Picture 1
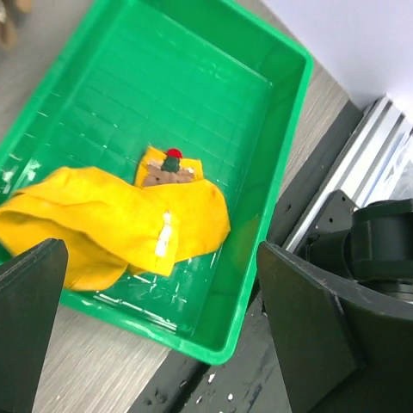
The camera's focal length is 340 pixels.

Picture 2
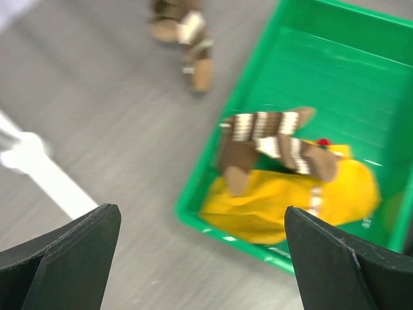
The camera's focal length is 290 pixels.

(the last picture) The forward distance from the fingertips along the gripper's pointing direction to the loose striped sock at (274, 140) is 7 inches.
